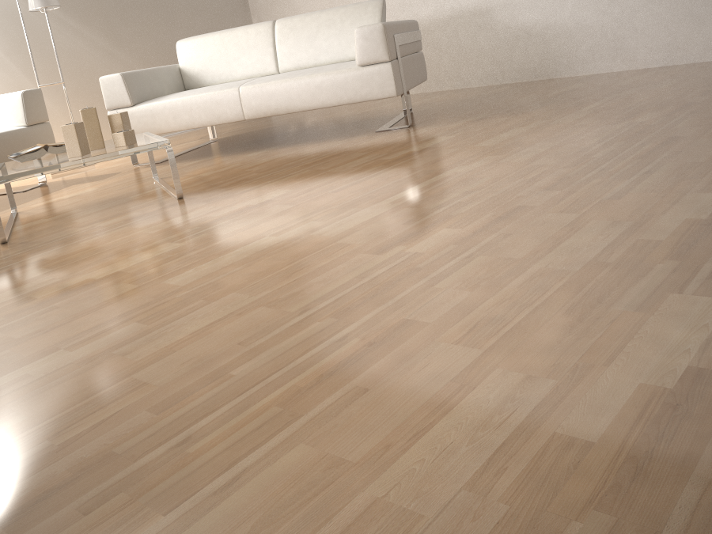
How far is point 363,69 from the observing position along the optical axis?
3501 mm

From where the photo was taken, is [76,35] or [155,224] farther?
[76,35]

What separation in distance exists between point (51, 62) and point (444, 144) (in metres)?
3.64

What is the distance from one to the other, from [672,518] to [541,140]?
2.10 meters

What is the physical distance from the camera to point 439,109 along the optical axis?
13.8ft

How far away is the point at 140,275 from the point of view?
6.16 feet

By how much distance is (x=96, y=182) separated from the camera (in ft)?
12.7

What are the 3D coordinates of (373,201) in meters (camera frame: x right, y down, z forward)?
(0.05, -0.21, 2.20)

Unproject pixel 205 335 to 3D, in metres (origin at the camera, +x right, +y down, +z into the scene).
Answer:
(-0.29, 0.13, 1.39)

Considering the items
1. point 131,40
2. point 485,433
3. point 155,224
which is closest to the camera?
point 485,433

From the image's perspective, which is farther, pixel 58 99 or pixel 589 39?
pixel 58 99

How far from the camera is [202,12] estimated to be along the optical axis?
6088 millimetres

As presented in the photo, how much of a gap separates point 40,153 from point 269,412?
248 centimetres

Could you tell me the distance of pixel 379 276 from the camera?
59.8 inches

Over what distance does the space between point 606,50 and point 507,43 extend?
732 millimetres

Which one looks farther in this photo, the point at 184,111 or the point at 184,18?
the point at 184,18

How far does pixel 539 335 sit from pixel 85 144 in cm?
229

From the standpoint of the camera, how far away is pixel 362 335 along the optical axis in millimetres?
1252

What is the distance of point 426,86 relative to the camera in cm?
547

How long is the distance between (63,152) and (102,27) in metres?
2.80

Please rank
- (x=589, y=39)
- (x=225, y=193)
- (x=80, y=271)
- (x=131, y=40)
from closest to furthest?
(x=80, y=271)
(x=225, y=193)
(x=589, y=39)
(x=131, y=40)

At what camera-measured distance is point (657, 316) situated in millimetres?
1110

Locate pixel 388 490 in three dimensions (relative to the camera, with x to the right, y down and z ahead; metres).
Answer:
(0.04, 0.25, 0.84)
